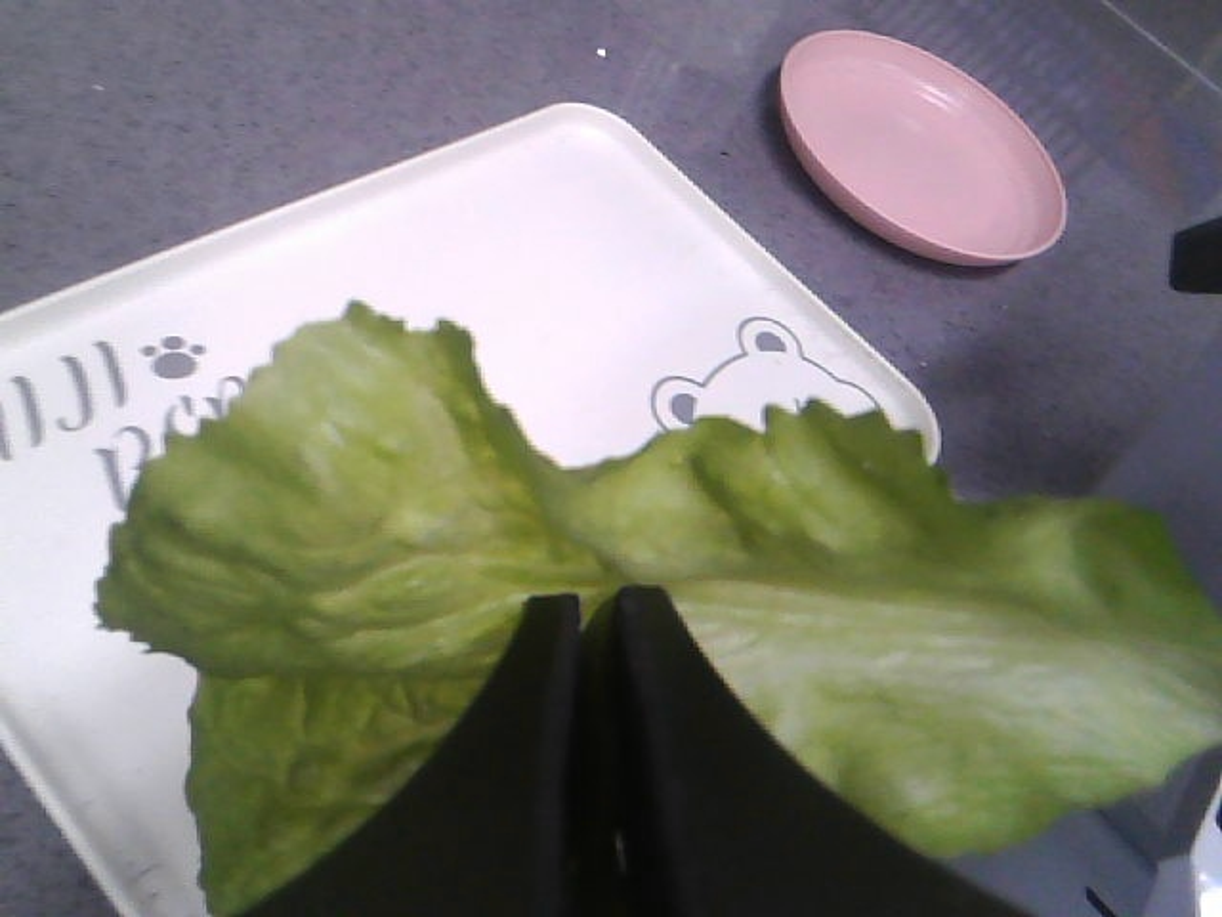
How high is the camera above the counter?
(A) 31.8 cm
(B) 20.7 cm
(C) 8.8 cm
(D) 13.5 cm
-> (A) 31.8 cm
